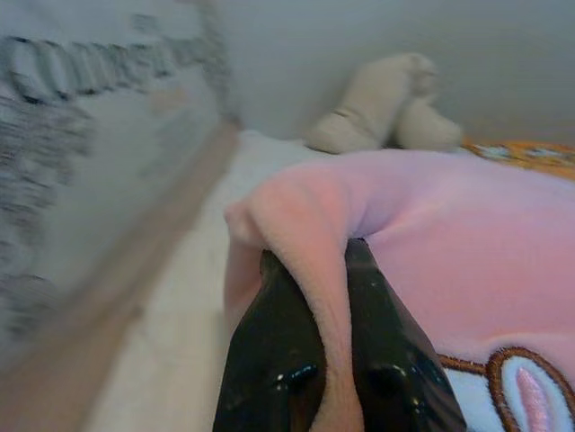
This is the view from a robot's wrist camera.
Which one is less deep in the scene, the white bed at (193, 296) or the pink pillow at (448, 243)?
the pink pillow
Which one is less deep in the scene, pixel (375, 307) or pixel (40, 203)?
pixel (375, 307)
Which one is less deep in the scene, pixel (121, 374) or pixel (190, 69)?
pixel (121, 374)
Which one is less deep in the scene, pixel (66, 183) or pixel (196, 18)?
pixel (66, 183)
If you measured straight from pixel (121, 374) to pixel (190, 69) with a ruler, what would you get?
670 mm
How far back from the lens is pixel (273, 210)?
82 mm
